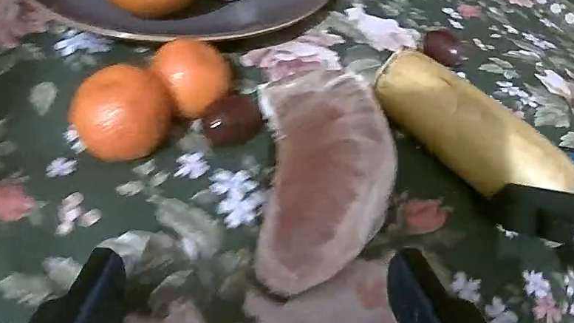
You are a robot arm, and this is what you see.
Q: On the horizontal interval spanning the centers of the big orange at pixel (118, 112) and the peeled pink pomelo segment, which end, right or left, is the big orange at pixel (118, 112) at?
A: Left
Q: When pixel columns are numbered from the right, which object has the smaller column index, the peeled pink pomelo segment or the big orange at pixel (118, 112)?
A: The peeled pink pomelo segment
